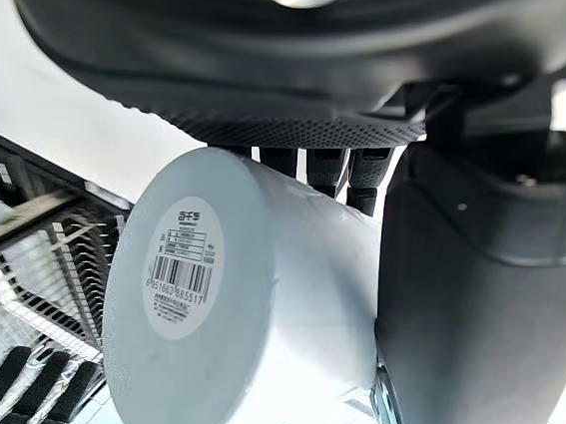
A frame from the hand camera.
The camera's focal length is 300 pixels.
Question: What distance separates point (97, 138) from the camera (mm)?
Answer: around 311 millimetres

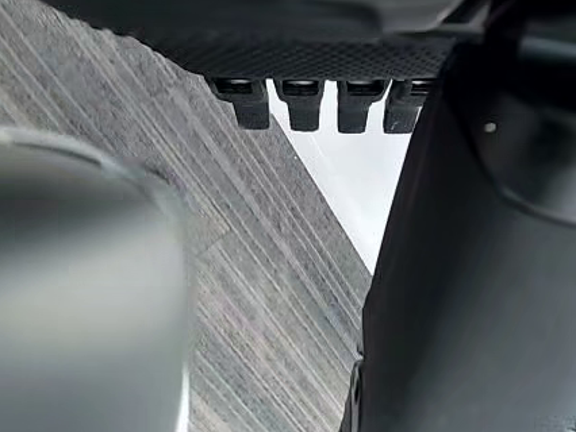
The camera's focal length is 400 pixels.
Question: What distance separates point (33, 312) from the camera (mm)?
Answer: around 183 millimetres

